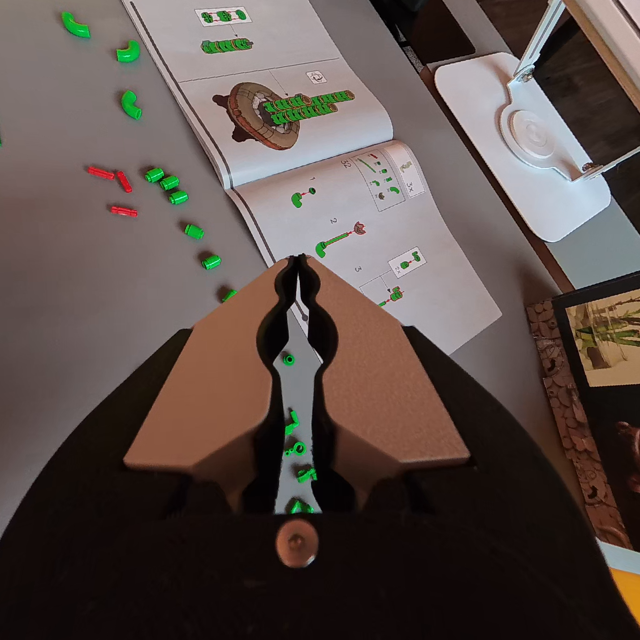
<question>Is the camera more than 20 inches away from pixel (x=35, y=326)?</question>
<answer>No</answer>
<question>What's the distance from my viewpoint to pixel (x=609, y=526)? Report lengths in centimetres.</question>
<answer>30.0 centimetres</answer>
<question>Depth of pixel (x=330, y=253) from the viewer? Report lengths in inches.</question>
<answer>11.0 inches</answer>
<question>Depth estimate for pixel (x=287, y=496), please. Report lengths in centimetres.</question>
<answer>23.2 centimetres</answer>
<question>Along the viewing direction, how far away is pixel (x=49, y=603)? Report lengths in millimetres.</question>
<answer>46 millimetres</answer>
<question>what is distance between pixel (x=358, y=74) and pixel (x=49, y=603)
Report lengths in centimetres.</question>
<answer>41.1 centimetres</answer>
